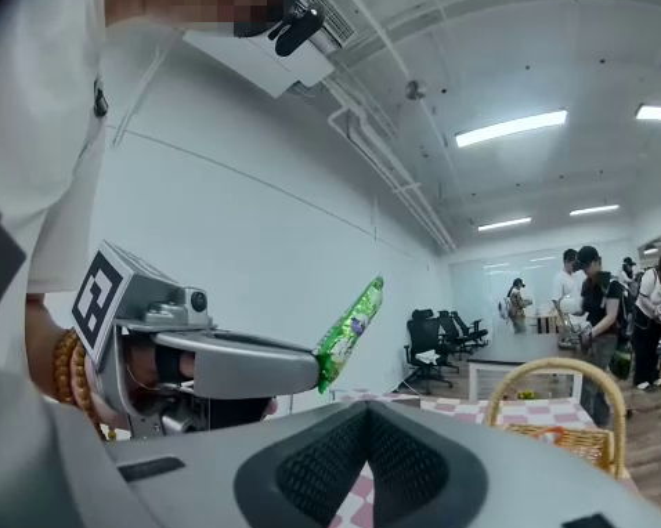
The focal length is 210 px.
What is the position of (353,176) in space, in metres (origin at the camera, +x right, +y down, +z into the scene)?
(0.251, -1.063, 2.445)

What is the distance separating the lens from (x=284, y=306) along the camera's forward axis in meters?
1.443

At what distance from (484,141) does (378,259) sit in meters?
2.511

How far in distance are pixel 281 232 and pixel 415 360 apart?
2.249 m

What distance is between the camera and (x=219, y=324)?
1.101 metres

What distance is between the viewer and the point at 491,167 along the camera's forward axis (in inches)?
117.43

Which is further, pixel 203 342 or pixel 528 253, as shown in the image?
pixel 528 253

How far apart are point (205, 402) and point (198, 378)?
25 millimetres

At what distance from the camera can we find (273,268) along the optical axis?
1443mm

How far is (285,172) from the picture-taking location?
5.506ft

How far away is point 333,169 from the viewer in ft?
7.153

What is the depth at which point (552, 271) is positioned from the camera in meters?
3.124

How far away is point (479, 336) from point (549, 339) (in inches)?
108.68

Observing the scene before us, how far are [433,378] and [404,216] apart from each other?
270.2 cm

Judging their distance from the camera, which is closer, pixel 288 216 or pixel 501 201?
pixel 288 216

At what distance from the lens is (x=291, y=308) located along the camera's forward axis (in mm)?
1482

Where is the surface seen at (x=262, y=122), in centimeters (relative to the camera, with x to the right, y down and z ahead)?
(-58.4, -115.4, 156.4)

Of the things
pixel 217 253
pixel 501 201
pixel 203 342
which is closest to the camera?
pixel 203 342

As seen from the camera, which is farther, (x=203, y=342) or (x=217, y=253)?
(x=217, y=253)

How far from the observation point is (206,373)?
10.5 centimetres

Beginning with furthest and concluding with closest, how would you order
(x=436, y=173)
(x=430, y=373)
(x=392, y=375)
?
(x=436, y=173), (x=430, y=373), (x=392, y=375)

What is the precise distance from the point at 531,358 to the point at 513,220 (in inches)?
150.20

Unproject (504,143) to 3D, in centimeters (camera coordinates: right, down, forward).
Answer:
(256.3, -200.1, 236.0)
